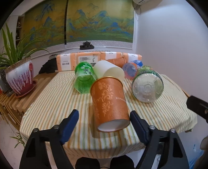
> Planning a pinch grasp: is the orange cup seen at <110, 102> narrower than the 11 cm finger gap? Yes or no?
yes
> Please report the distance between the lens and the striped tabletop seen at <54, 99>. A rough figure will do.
19 cm
